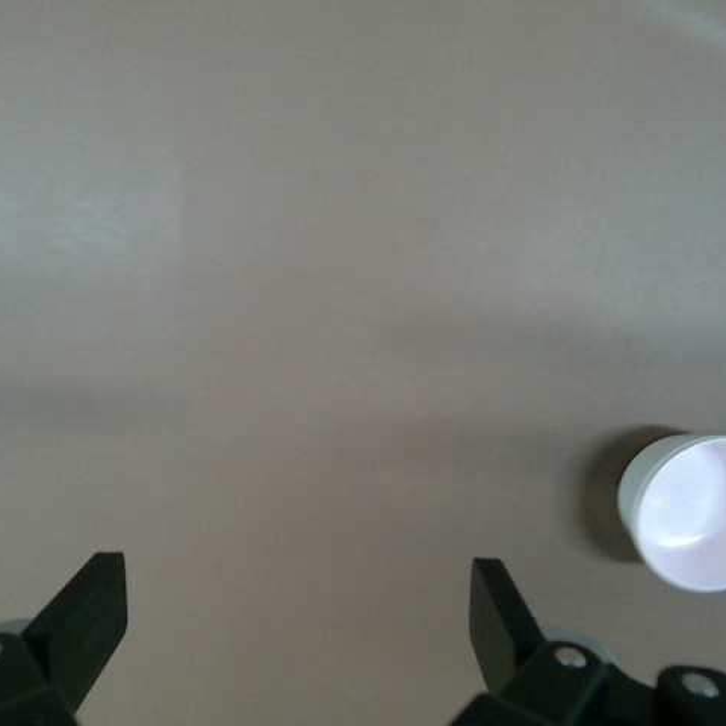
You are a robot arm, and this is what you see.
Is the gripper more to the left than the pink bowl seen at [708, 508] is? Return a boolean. true
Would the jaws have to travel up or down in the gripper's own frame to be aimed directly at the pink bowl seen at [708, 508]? down
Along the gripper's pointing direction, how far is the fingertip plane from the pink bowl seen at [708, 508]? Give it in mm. 292
